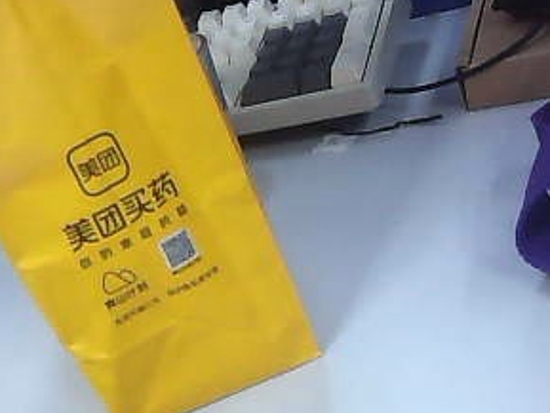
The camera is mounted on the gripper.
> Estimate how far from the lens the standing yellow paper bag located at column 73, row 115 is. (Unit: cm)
Roughly 29 cm.
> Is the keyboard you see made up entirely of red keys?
No, its keys are white and grey.
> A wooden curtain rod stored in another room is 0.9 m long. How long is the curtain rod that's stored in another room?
0.9 m
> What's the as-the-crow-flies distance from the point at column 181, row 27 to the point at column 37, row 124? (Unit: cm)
Roughly 6 cm.
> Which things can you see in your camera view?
A yellow bag, a keyboard, a brown box-like object, a dark cable and something purple.
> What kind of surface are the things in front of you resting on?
They are on a smooth, pale white tabletop.
